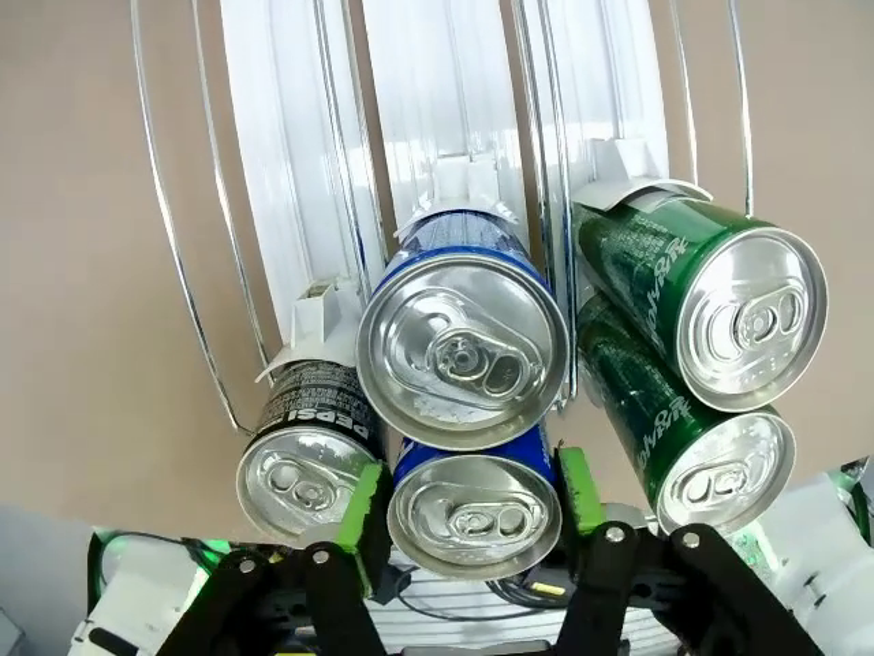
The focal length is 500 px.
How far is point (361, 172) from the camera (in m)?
0.230
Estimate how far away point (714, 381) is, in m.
0.116
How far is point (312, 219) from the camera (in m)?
0.239
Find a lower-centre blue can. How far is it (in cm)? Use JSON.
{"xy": [471, 515], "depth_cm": 12.7}
